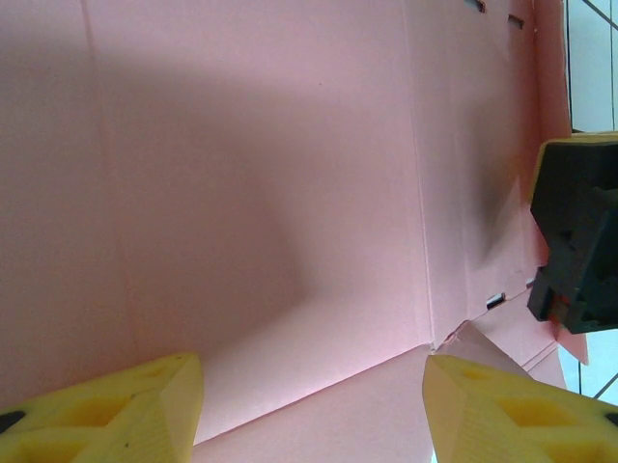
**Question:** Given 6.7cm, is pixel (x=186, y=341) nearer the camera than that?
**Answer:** No.

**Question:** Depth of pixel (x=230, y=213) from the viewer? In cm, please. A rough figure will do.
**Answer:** 10

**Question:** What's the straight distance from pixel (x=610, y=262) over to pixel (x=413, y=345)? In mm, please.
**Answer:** 74

